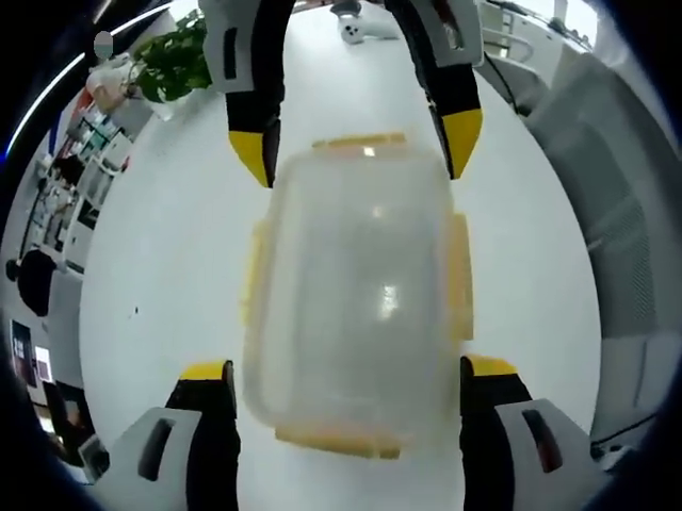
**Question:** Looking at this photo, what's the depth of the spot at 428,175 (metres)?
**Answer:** About 0.197m

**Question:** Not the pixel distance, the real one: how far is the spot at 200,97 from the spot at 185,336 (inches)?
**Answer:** About 25.6in

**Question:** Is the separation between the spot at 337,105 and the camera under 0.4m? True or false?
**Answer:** True

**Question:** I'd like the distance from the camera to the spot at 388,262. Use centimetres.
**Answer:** About 17.6cm

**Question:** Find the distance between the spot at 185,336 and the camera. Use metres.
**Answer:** About 0.197m

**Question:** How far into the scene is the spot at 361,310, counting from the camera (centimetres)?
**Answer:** About 17.1cm

